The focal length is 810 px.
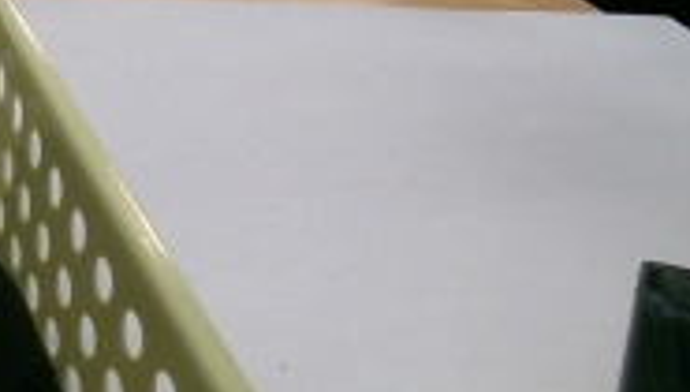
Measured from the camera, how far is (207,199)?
1.002 feet

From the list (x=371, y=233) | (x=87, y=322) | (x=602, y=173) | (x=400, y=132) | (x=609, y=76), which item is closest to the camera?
(x=87, y=322)

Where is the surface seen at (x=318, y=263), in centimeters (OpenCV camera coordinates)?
(-1.0, 2.5, 29.7)

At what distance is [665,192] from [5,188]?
346mm

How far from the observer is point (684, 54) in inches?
25.61

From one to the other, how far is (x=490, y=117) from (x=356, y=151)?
10.6 cm

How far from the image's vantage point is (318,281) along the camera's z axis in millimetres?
287

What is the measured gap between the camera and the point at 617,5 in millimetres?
1516

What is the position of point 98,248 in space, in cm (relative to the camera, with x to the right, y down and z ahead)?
(-4.8, 1.0, 15.2)

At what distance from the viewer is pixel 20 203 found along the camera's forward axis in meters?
0.189

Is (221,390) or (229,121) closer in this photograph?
(221,390)

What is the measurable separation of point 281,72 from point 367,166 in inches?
3.18

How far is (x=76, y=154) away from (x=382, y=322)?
0.148 meters

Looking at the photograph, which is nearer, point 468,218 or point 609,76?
point 468,218

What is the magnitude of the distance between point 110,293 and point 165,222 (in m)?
0.139

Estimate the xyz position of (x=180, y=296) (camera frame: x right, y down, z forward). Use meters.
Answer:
(-0.028, 0.017, 0.135)

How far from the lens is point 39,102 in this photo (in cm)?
17.5

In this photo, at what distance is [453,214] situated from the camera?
0.355 m

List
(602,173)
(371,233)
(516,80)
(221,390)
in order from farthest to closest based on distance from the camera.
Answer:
1. (516,80)
2. (602,173)
3. (371,233)
4. (221,390)

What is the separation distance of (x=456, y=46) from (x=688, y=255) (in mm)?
194

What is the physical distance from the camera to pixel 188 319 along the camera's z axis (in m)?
0.131

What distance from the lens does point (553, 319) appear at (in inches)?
12.47
